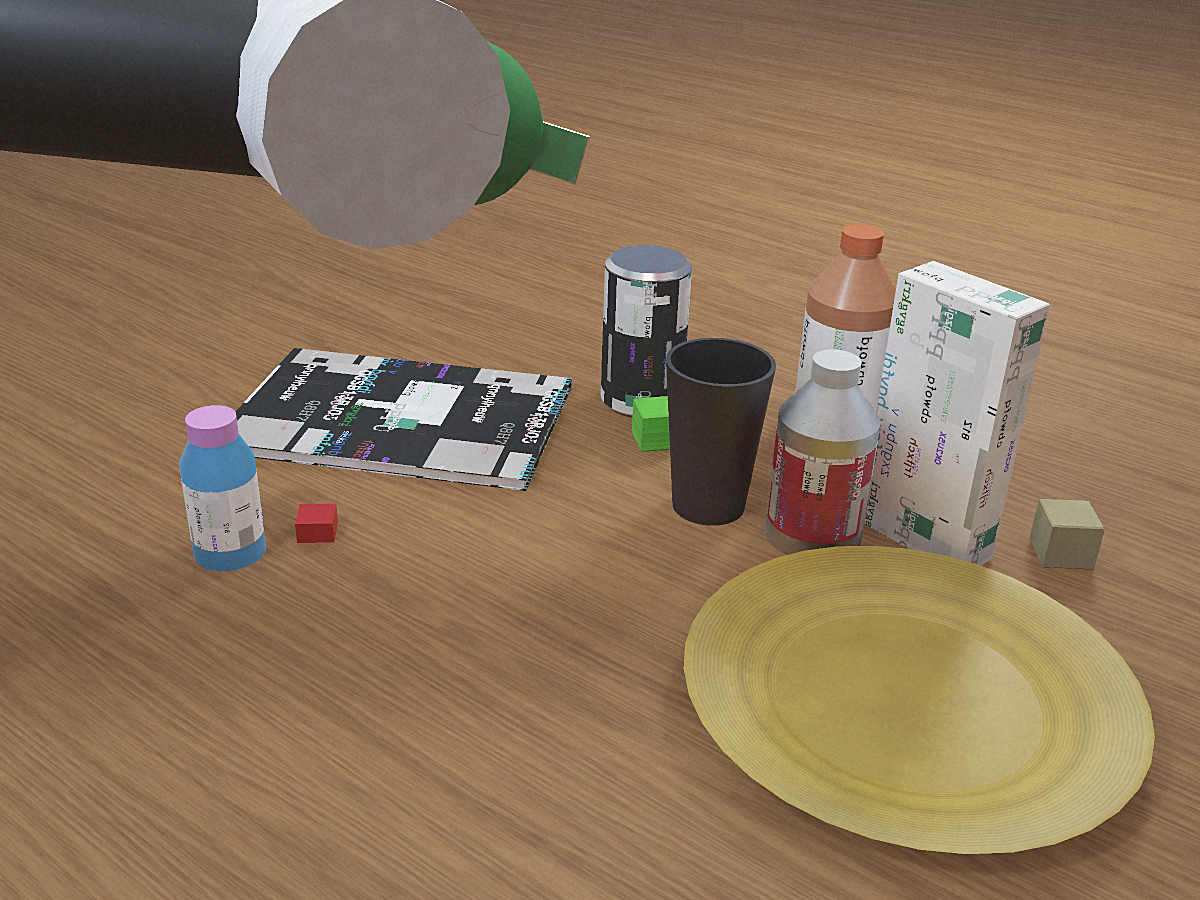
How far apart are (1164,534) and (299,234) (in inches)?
34.66

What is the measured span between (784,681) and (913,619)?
0.10 meters

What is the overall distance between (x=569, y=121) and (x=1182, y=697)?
3.987 feet

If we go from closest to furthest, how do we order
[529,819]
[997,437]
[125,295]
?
1. [529,819]
2. [997,437]
3. [125,295]

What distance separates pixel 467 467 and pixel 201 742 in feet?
0.97

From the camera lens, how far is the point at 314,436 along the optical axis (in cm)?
92.3

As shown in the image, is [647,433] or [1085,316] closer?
[647,433]

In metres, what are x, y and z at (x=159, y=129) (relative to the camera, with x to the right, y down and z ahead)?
(-0.139, -0.101, 0.394)

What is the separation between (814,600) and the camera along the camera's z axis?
768 mm

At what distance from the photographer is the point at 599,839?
61.0 cm

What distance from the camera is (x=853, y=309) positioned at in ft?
2.96

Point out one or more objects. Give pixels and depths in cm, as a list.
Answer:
- box [952, 410]: 77.1 cm
- bottle [823, 459]: 78.0 cm

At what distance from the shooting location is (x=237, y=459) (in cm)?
76.4

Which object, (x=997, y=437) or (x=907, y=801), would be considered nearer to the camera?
(x=907, y=801)

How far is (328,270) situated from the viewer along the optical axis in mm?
1225

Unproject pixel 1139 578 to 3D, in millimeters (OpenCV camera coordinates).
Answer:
(352, 84, 814)

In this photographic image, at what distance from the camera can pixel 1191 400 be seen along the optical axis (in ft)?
3.40

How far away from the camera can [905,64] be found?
6.762 ft
